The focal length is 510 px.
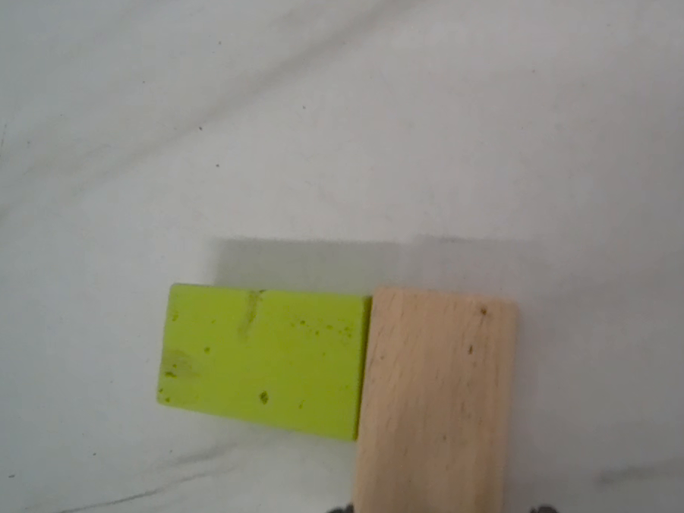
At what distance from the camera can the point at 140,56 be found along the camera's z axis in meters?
0.180

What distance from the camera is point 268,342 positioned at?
120mm

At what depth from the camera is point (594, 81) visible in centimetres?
9.8

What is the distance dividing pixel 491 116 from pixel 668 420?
6.8cm

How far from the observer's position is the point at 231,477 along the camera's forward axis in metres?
0.141

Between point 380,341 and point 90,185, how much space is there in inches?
5.02

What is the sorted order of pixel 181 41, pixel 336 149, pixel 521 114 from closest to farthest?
pixel 521 114, pixel 336 149, pixel 181 41

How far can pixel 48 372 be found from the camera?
0.613ft

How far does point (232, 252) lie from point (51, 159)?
3.64 inches

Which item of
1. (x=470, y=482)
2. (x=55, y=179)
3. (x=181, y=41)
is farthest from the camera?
(x=55, y=179)

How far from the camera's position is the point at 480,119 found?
0.112m

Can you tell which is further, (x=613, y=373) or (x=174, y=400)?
(x=174, y=400)

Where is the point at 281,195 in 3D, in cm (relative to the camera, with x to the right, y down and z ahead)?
(-1.5, -1.5, 14.1)

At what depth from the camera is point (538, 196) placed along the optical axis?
102mm

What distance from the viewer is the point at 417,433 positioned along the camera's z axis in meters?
0.093

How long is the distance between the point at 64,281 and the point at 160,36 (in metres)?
0.081

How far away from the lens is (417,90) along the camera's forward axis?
121 mm

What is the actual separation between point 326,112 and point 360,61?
0.015 meters

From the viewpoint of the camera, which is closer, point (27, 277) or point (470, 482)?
point (470, 482)

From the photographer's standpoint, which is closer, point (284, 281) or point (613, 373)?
point (613, 373)

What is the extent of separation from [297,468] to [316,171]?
0.069 meters

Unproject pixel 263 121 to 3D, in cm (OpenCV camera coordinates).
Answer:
(-2.0, -3.5, 14.7)

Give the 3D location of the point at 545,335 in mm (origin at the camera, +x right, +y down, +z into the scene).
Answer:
(42, 15, 99)
